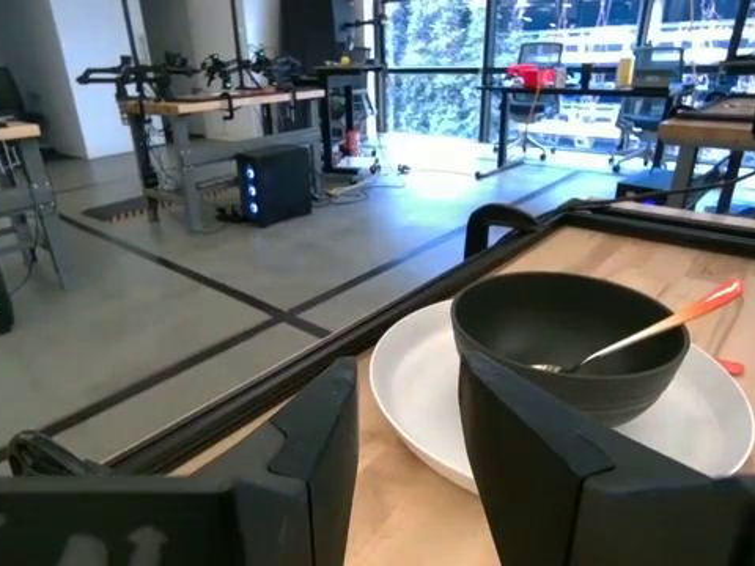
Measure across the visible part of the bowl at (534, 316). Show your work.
Actual size ≈ 13.9 cm
Edges: (474, 285), (669, 381)
Size in the image = √((669 − 474)² + (381 − 285)²) = 217 px
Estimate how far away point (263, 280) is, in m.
2.573
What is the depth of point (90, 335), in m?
2.126
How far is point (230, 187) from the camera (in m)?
3.580
